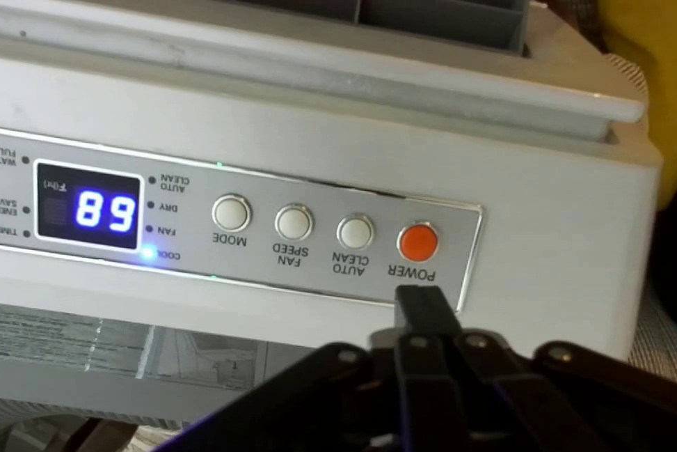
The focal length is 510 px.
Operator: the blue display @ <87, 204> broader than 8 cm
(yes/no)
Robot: No.
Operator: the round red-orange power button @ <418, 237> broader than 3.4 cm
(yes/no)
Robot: No.
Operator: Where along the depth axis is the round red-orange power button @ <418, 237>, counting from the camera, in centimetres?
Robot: That's 21.0 cm.
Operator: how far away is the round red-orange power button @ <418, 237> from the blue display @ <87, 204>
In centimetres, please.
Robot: Approximately 13.4 cm.
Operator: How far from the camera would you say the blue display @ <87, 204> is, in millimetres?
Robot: Close to 205 mm.
